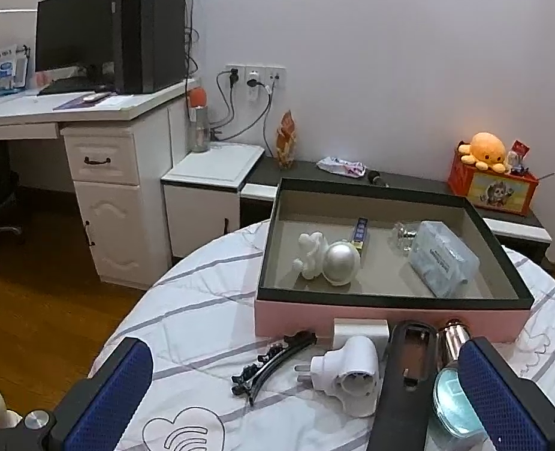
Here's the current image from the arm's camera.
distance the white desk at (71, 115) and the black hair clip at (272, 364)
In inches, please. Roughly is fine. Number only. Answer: 44
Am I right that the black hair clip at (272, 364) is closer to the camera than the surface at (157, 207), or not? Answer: yes
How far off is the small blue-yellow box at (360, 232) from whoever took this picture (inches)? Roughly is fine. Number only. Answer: 18
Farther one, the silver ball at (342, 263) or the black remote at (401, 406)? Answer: silver ball
